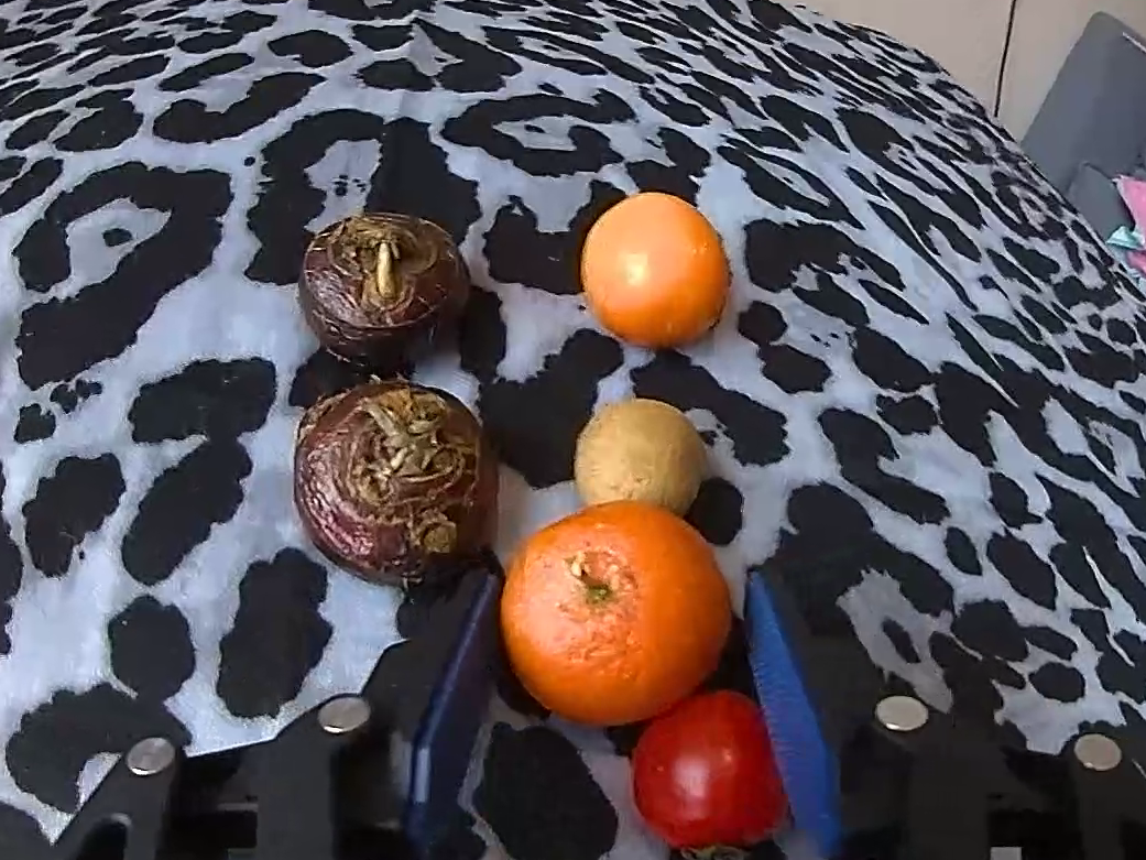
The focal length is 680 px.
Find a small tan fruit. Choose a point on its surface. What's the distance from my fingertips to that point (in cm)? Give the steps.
Where the fingertips would meet: pixel (620, 587), depth ~ 13.1 cm
Small tan fruit: pixel (641, 455), depth ~ 13.0 cm
Ahead = object depth - fingertip depth = 13.0 - 13.1 = -0.1 cm
Right of the fingertips ~ 0.4 cm
Down from the fingertips ~ -2.6 cm
Distance = sqrt(ahead**2 + right**2 + down**2) = sqrt((-0.1)**2 + 0.4**2 + (-2.6)**2) = 2.6 cm
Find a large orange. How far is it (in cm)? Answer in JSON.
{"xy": [618, 613], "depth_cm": 9.9}
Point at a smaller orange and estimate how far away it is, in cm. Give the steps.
Pixel: (652, 268)
Edge pixels: (639, 193), (670, 348)
Size in pixels = sqrt((670 - 639)**2 + (348 - 193)**2) = 158 px
True size ~ 4.0 cm
Depth = focal length * true size / size in pixels = 680 * 4.0 / 158 = 17.2 cm
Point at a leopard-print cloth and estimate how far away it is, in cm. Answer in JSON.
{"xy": [79, 347], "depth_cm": 12.5}
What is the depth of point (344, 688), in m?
0.106
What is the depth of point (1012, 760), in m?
0.067
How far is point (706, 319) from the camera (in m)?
0.169
